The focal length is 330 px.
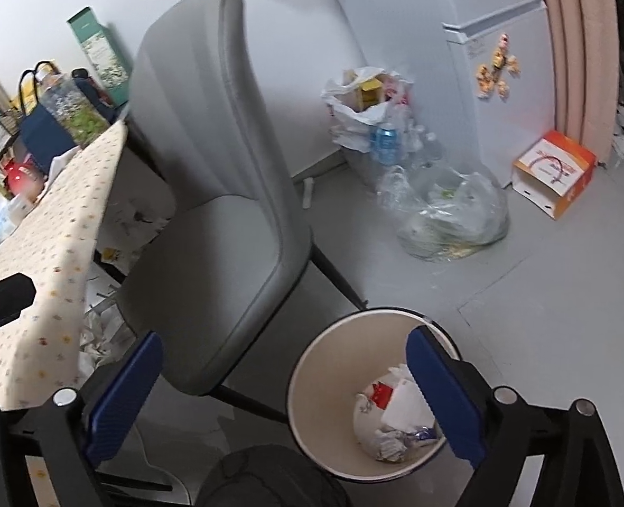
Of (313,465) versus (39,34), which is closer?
(313,465)

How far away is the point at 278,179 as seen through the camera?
18.72 inches

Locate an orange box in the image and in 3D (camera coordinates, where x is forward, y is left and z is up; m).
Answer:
(552, 172), at (0.777, -0.751, 0.234)

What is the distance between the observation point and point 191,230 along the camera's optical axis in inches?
28.99

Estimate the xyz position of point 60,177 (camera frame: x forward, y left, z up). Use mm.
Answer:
(516, 523, 154)

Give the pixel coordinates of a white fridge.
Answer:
(484,50)

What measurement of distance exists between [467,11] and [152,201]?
49.00 inches

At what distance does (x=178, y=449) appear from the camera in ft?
2.825

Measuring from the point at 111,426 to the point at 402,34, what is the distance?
3.216ft

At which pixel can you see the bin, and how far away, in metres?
[315,384], 0.471 metres

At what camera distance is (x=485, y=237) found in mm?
780

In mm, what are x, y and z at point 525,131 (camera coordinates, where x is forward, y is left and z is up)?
(812, -688, 371)

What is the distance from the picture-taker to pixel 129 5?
2.175 feet

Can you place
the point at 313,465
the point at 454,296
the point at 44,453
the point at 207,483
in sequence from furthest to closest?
1. the point at 454,296
2. the point at 313,465
3. the point at 207,483
4. the point at 44,453

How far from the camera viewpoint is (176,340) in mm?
549

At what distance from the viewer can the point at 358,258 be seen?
104.4 cm

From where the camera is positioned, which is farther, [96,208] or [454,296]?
[454,296]

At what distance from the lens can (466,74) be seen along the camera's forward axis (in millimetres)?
631

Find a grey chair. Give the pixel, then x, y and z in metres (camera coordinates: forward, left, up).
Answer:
(220, 172), at (0.714, 0.210, 0.187)

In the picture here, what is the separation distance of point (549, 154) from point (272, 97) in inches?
38.36

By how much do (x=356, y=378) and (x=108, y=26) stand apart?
46.51 inches
